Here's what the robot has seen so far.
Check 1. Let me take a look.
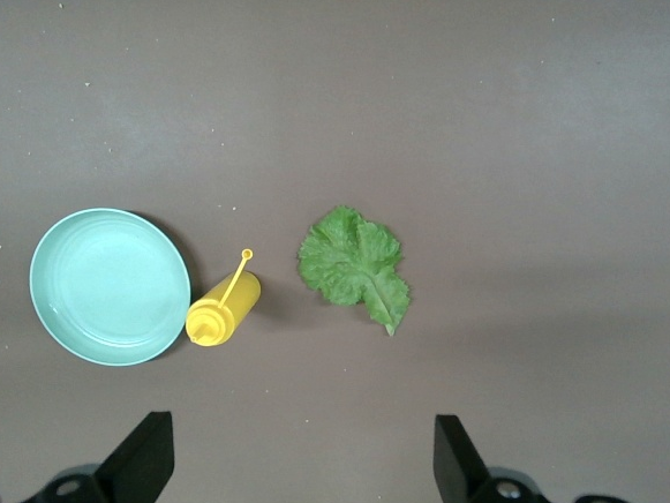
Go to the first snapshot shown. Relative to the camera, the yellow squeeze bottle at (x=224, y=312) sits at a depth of 42 centimeters.
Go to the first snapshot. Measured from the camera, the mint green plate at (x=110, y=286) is 56 centimeters away.
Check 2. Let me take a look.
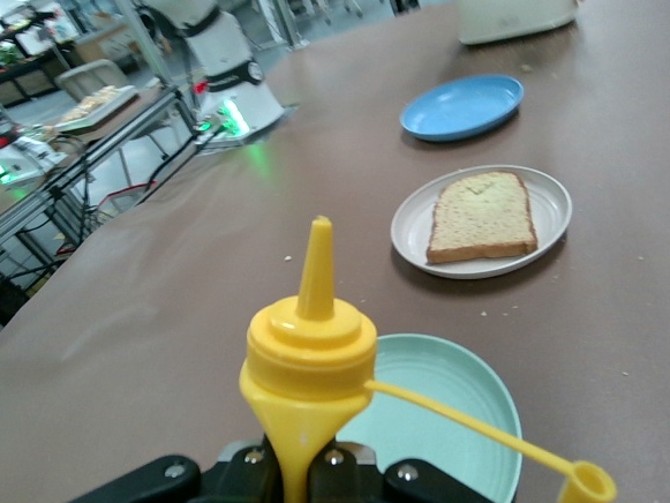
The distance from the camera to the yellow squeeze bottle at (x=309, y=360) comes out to 12 centimeters.
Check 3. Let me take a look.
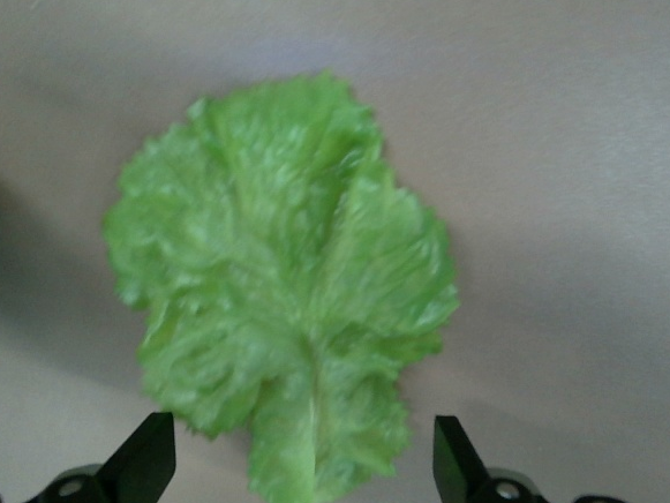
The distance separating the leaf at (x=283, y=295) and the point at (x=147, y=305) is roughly 5 centimeters.
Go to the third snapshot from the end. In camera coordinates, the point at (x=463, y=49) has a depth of 51 centimeters.
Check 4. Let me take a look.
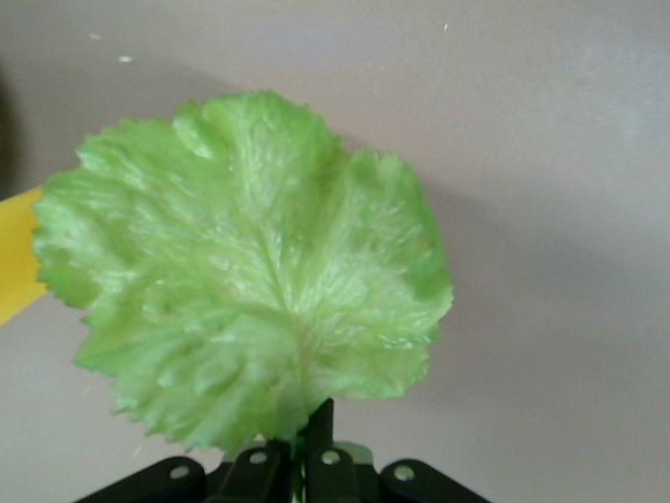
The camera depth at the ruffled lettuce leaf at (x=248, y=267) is 15 centimeters.
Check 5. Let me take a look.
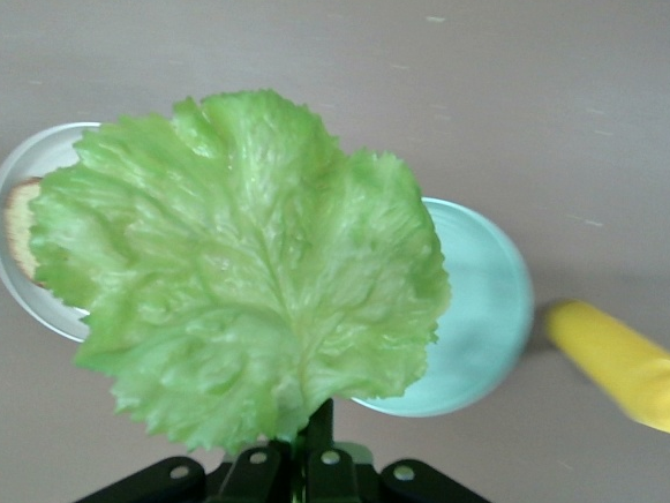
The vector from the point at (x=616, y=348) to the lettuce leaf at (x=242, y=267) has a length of 29 centimeters.
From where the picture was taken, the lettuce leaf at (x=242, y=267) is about 14 centimeters away.
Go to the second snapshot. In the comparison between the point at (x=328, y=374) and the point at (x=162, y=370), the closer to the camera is the point at (x=328, y=374).
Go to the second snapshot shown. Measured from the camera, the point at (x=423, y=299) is 47 centimeters away.
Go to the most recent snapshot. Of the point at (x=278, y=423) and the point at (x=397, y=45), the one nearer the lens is the point at (x=278, y=423).
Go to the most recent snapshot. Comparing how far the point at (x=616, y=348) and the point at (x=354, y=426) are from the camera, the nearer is the point at (x=616, y=348).
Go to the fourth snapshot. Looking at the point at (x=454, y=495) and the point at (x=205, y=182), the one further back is the point at (x=205, y=182).
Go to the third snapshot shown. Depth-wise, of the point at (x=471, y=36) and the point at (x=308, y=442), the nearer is the point at (x=471, y=36).
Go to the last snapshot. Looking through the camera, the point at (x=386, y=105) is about 38 centimeters away.
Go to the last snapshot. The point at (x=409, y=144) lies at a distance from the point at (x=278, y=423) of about 31 centimeters.
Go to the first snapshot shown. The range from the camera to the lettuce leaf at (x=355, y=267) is 54 centimeters.
